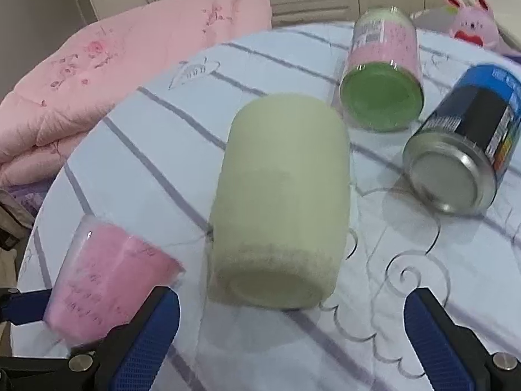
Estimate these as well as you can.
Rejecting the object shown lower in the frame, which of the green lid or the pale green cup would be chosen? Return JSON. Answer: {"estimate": "the green lid"}
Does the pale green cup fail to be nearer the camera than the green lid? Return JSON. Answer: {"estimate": "no"}
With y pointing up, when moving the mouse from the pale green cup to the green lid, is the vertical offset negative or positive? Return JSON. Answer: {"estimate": "positive"}
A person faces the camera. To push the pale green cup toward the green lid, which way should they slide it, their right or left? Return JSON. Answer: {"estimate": "left"}
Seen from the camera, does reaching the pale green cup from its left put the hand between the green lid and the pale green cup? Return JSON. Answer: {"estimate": "no"}
